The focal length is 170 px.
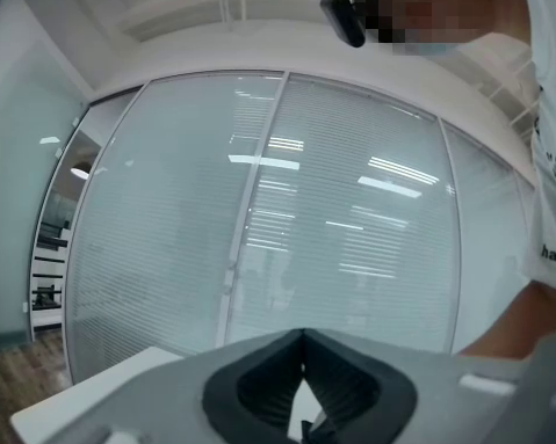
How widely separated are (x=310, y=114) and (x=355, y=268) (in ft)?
2.86

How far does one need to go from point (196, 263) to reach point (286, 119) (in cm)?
85.5

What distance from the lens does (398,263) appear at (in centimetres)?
67.4

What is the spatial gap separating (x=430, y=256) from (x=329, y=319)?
607mm

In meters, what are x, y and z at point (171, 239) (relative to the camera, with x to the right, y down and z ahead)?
(-0.472, 0.067, 0.716)

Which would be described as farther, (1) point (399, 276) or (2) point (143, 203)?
(2) point (143, 203)

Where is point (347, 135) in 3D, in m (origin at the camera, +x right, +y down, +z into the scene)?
(0.373, -0.490, 0.889)

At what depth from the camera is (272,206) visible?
0.76 metres

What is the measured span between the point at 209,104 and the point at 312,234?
3.280 ft

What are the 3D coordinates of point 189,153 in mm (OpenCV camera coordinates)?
(-456, -361, 855)

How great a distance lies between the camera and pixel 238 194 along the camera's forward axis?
30.44 inches

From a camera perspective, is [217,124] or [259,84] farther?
[259,84]

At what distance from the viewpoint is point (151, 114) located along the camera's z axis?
981 mm

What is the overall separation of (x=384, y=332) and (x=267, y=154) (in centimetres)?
97.9

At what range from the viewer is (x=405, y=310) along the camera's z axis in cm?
60.6

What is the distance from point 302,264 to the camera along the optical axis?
2.232 ft

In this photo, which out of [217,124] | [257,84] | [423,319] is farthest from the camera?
[257,84]

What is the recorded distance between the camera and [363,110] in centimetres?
96.3

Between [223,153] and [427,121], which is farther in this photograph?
[427,121]

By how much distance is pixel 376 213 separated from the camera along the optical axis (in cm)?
74.8

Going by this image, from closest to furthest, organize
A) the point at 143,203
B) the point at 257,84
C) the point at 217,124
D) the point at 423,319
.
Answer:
the point at 423,319 < the point at 143,203 < the point at 217,124 < the point at 257,84

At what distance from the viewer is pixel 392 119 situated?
95.1 cm

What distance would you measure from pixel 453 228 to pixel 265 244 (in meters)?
1.05
